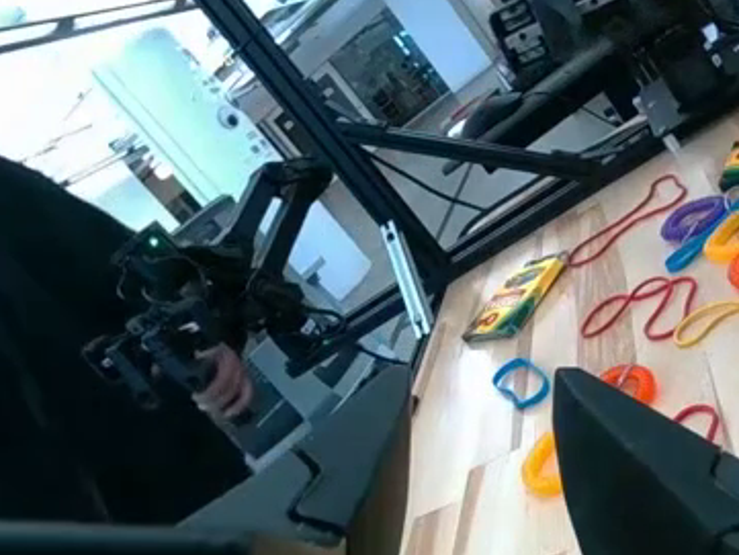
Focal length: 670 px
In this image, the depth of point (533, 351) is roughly 21.0 inches.
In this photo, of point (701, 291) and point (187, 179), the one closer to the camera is point (701, 291).
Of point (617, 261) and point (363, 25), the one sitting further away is point (363, 25).
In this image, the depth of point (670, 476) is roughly 2.6 inches.
